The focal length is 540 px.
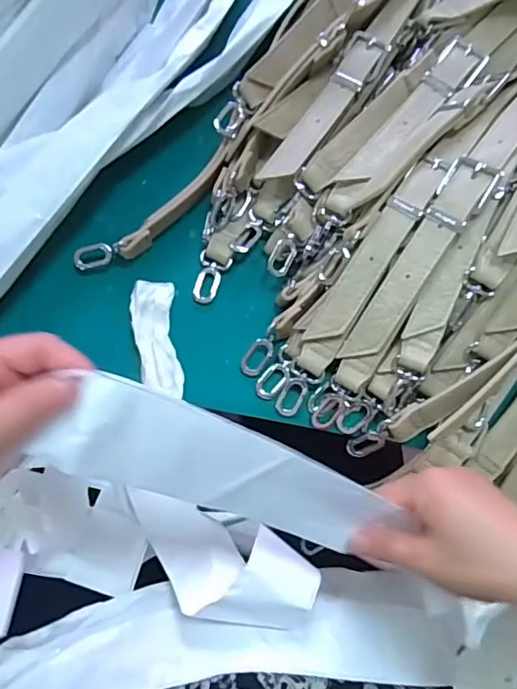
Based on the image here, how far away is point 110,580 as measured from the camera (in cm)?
45.9

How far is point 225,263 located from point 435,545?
248 mm

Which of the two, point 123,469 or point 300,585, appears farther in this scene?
point 300,585

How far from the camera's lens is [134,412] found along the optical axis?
27.5cm

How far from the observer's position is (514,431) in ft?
1.26

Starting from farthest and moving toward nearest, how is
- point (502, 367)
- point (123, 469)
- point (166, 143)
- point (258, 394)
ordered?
1. point (166, 143)
2. point (258, 394)
3. point (502, 367)
4. point (123, 469)

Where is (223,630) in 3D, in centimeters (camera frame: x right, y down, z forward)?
(-2.6, 21.2, 39.7)

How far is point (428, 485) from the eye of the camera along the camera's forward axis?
313mm

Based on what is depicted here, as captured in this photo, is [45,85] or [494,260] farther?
[45,85]

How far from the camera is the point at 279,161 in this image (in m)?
0.41

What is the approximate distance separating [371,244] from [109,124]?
21.5 cm

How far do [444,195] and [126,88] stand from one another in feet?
0.85

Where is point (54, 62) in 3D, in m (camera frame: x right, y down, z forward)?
(-0.160, -0.222, 0.422)

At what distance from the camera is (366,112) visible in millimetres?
423

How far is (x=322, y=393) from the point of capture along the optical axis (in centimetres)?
38.8

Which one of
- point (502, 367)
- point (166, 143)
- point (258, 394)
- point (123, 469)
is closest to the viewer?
point (123, 469)

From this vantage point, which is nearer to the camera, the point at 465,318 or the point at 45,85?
the point at 465,318

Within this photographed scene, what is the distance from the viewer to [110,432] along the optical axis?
0.28m

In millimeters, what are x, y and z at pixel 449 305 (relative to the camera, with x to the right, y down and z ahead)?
(131, -27, 369)

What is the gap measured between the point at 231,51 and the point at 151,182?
12.6 centimetres

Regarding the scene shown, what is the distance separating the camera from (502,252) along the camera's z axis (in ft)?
1.16

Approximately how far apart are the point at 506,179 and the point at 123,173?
0.29m

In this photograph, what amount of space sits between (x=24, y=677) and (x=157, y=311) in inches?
11.98
